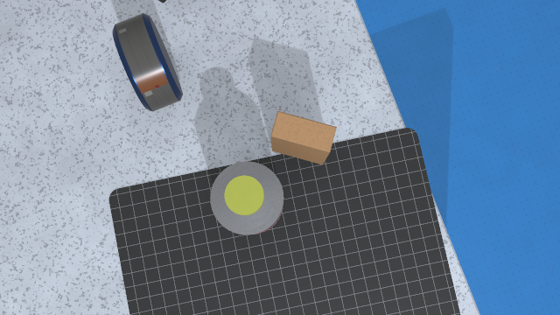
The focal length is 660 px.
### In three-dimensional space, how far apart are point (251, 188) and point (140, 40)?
17 centimetres

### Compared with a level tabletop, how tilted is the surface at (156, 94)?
58°

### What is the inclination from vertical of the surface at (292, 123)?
90°

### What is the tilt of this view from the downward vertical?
6°

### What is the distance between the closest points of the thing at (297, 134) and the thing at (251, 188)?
2 centimetres

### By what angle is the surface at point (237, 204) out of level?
0°

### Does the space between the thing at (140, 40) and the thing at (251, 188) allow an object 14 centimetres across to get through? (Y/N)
N

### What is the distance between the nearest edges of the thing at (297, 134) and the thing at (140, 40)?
9 centimetres

